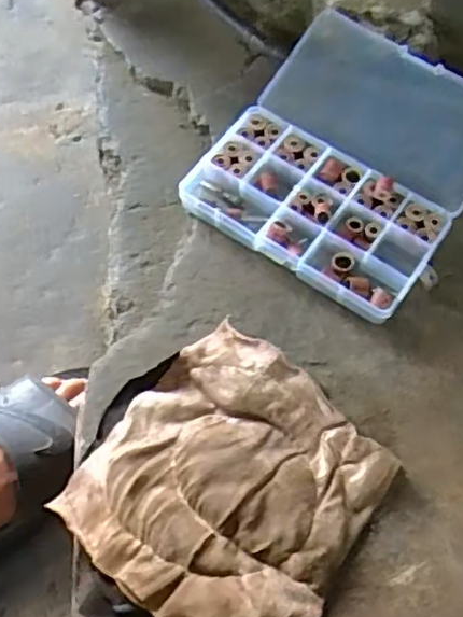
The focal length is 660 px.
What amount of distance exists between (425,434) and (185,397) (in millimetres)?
152

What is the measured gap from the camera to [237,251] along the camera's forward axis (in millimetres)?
462

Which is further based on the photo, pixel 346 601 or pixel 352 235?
pixel 352 235

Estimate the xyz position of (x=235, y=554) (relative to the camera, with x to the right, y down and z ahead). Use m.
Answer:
(0.002, 0.137, 0.364)

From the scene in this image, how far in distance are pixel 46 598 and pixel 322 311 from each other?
1.167 ft

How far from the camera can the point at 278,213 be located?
455 millimetres

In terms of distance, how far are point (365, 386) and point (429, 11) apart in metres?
0.335

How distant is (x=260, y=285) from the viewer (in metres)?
0.450

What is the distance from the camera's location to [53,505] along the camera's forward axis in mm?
389

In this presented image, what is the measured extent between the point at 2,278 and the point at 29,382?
0.152m

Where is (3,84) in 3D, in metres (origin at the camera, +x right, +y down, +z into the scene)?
(-0.277, -0.272, 0.834)

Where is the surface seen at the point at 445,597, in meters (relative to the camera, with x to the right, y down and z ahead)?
(0.121, 0.164, 0.361)

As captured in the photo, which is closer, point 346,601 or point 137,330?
point 346,601

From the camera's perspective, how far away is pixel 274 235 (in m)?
0.451

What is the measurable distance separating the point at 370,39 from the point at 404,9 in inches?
2.13

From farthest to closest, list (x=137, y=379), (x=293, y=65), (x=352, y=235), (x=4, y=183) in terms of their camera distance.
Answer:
1. (x=4, y=183)
2. (x=293, y=65)
3. (x=352, y=235)
4. (x=137, y=379)

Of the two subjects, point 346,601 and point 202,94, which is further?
point 202,94

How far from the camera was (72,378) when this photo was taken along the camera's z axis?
0.631 meters

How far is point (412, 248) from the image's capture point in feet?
1.464

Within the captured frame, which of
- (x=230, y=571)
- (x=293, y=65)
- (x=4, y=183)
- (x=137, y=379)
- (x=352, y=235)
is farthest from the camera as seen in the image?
(x=4, y=183)

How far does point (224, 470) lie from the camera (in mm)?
375

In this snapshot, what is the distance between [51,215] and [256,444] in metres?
0.462

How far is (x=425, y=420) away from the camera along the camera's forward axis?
409 mm
